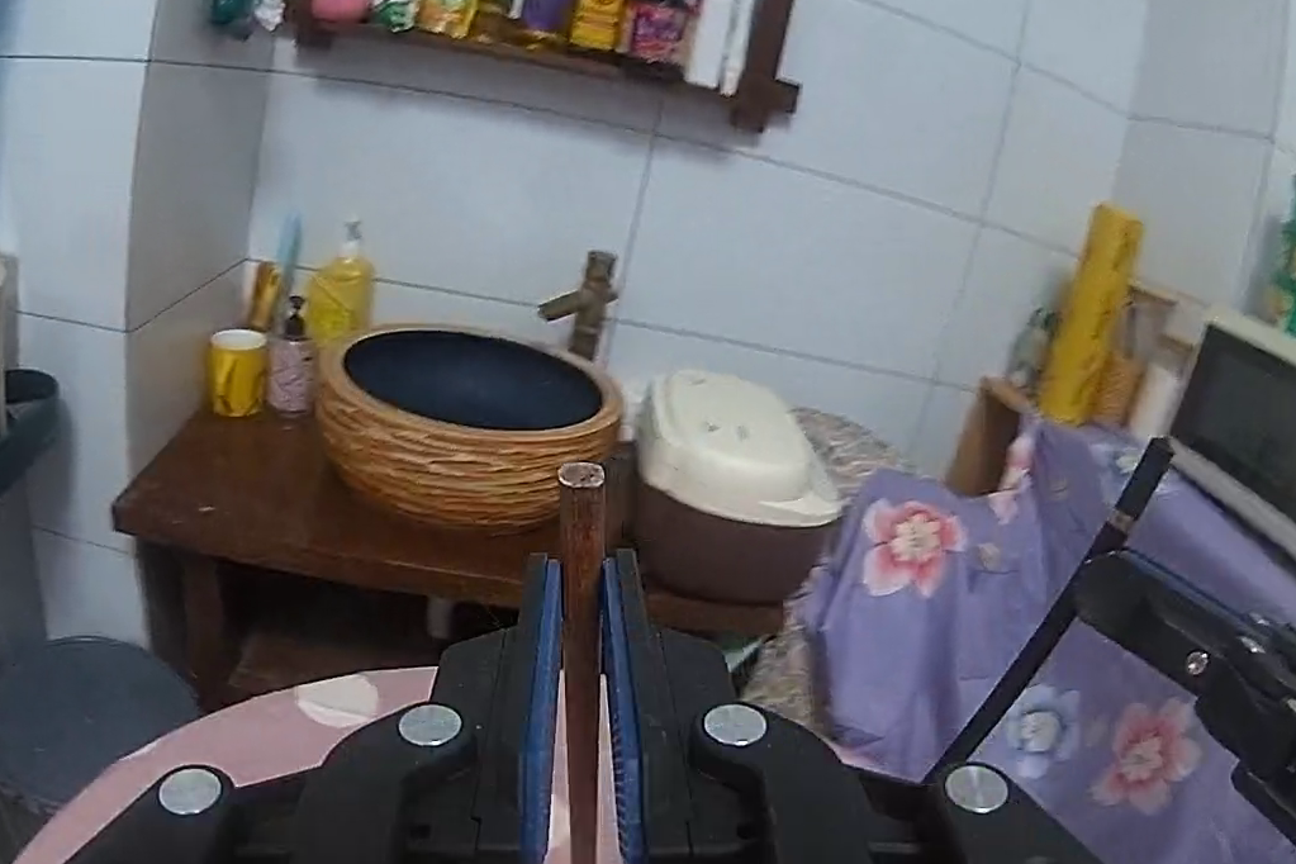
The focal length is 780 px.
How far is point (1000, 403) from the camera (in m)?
1.232
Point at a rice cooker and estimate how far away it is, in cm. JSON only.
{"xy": [739, 502], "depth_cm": 76.9}
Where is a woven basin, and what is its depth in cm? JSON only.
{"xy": [470, 399], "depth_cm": 107.2}
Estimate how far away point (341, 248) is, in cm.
109.9
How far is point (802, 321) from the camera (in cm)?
123.4
